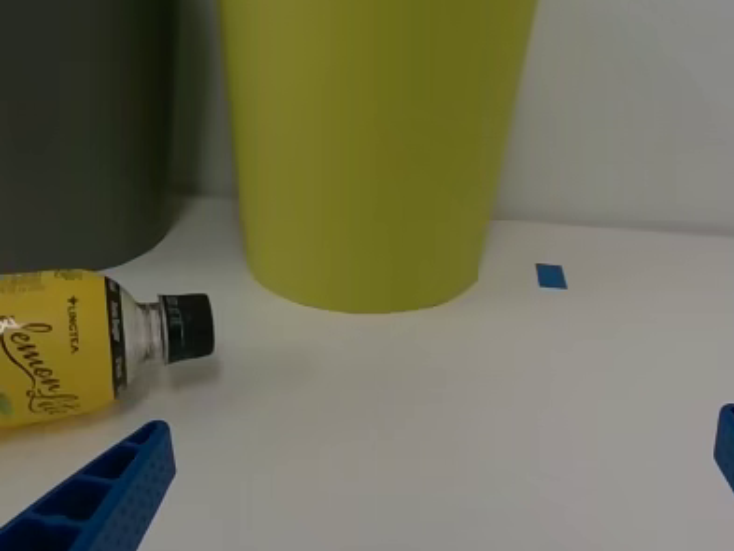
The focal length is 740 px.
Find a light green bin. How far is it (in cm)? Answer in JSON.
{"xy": [372, 81], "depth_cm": 37.8}
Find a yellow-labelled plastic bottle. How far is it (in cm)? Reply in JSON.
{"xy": [55, 342], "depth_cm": 29.3}
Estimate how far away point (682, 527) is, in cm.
29.9
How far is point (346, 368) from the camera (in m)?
0.385
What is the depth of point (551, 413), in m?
0.365
